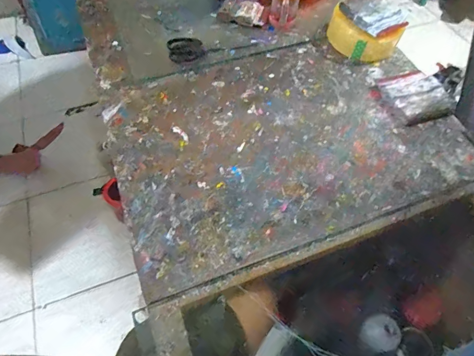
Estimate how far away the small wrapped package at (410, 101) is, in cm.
66.6
